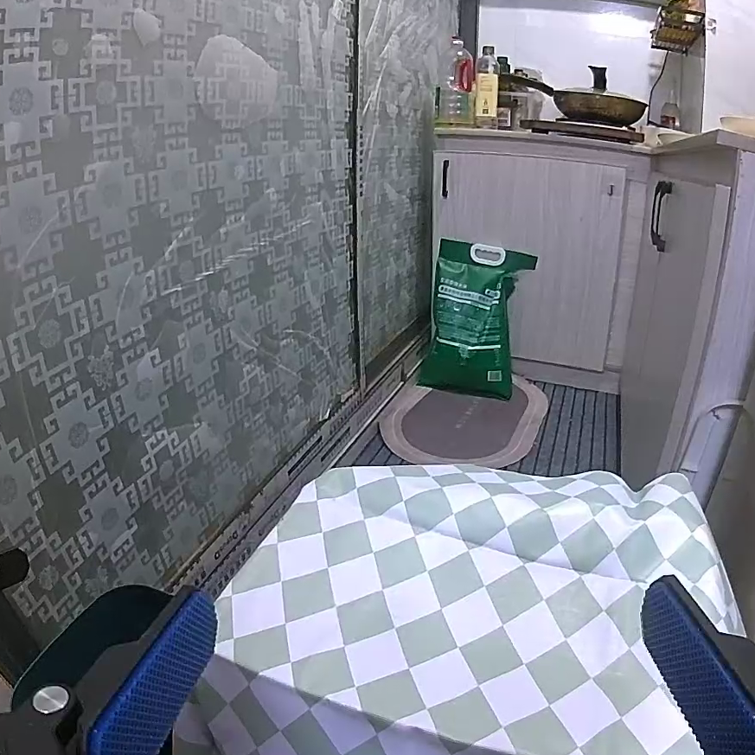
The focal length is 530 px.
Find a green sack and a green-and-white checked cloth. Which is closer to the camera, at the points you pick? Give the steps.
Green sack: at (473, 283), depth ≈ 142.1 cm
Green-and-white checked cloth: at (430, 708), depth ≈ 22.1 cm
Comparison: 22.1 < 142.1
Answer: green-and-white checked cloth
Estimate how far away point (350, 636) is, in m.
0.27
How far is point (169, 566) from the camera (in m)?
0.67
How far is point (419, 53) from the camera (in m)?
1.20
